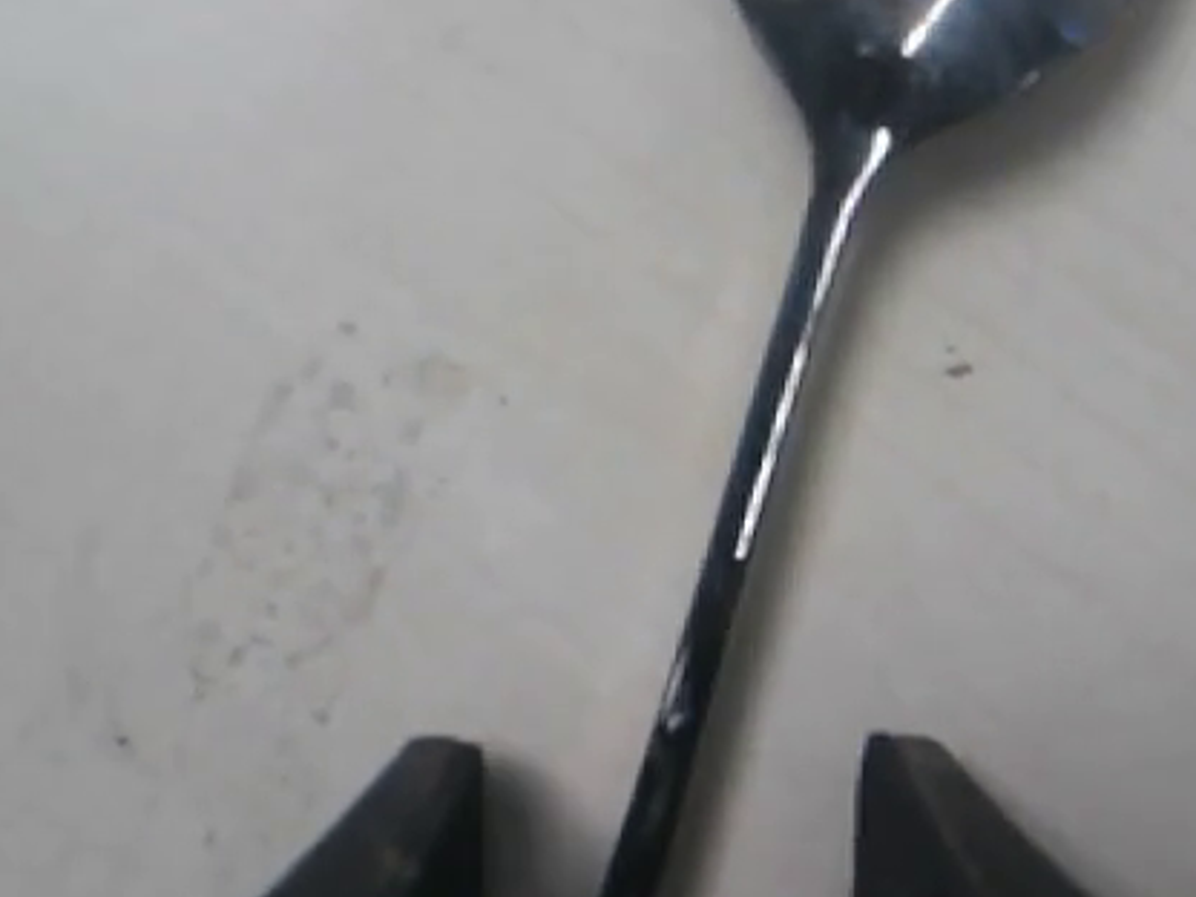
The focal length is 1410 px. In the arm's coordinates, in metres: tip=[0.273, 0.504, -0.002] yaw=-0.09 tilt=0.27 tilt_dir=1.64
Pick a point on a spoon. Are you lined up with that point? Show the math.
Spoon: pixel (760, 449)
Going straight down, the gripper lands at: (674, 831)
Error right in the picture ≈ 0.007 m
Error up in the picture ≈ 0.033 m
Picture right, in the arm's axes = (cos(yaw), sin(yaw)) = (cos(-0.09), sin(-0.09)) = (0.996, -0.090)
Picture up, in the arm's axes = (-sin(yaw), cos(yaw)) = (0.090, 0.996)
Move = error right × picture right + error up × picture up = 0.007 × (0.996, -0.090) + 0.033 × (0.090, 0.996) = (0.010, 0.032) m
New position = tip + move = (0.273, 0.504) + (0.010, 0.032) = (0.283, 0.536) m
Length of the move = √(0.010² + 0.032²) = 0.034 m
Lined up (within 0.02 m)? 0.034 ≥ 0.02, so no
